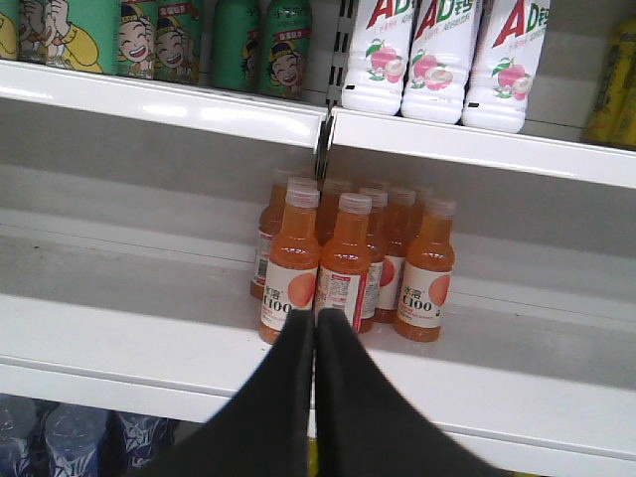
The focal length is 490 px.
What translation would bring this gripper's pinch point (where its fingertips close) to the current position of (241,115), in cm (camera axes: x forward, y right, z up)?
(31.1, -6.5, 12.4)

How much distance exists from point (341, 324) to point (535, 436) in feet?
1.652

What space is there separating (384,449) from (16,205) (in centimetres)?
92.1

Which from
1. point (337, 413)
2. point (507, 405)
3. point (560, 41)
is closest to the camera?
point (337, 413)

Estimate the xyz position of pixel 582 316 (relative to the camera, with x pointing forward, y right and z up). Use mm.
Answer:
(830, 445, -157)

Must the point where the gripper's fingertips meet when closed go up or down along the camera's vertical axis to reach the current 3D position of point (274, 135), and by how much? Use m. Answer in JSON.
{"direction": "up", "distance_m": 0.107}

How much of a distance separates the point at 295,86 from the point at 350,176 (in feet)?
0.590

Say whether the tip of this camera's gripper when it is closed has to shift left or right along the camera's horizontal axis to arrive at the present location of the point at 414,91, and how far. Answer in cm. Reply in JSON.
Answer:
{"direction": "right", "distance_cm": 10.1}

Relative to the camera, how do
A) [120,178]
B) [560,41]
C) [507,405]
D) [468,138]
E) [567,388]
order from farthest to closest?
[120,178] > [560,41] > [567,388] > [507,405] > [468,138]

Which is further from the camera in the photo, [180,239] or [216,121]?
[180,239]

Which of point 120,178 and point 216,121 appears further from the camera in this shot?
point 120,178

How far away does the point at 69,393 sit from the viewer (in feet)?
1.664

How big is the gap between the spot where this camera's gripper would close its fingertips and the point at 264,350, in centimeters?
50.1

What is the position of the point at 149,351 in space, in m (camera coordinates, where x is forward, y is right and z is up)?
(0.562, -0.189, -0.146)

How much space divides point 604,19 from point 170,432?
0.903 m

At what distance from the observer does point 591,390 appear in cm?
62.5

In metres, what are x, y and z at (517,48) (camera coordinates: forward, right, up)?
(0.485, 0.196, 0.171)

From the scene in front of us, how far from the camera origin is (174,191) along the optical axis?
0.815 m

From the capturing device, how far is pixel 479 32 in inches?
20.16

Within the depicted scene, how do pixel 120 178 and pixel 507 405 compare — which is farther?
pixel 120 178

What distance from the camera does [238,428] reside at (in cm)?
6.9

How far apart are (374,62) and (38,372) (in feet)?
1.510

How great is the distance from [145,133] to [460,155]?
1.796 feet

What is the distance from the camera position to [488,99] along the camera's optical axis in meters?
0.499

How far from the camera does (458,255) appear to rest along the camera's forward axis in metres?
0.824

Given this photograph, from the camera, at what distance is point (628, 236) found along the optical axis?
798 millimetres

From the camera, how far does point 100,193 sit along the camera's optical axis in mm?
820
